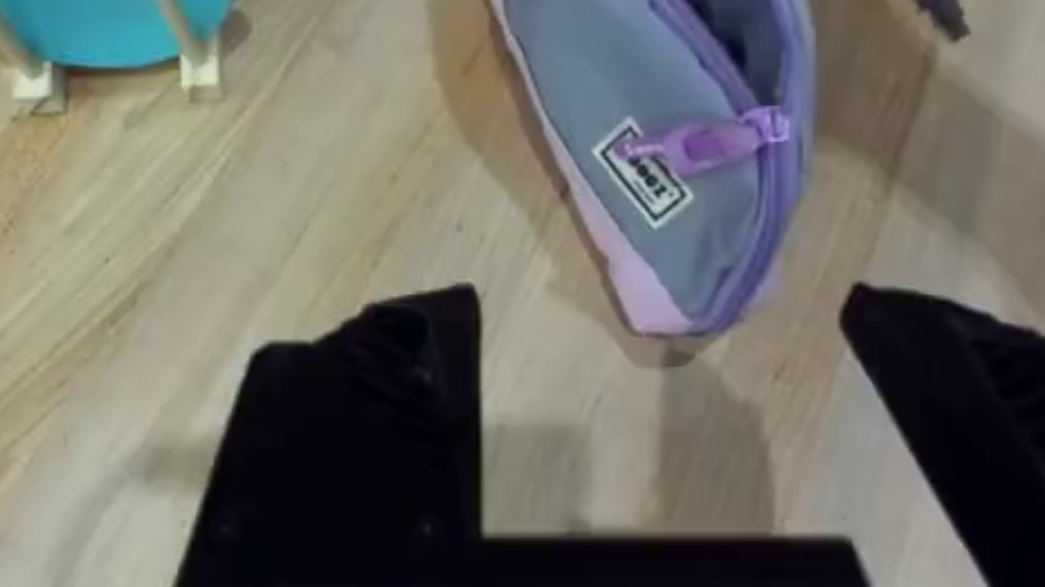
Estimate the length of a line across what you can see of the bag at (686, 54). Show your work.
Actual size ≈ 10.5 cm
Edge pixels: (540, 114), (806, 6)
Size in pixels = √((806 − 540)² + (114 − 6)²) = 287 px
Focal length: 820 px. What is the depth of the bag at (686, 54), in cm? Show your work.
Depth = focal length × actual size / size in pixels = 820 × 10.5 / 287 = 30.0 cm
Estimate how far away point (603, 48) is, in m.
0.298
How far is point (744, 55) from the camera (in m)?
0.300
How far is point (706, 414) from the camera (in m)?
0.335
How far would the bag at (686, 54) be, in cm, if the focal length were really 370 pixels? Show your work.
Depth = focal length × actual size / size in pixels = 370 × 10.5 / 287 = 13.5 cm
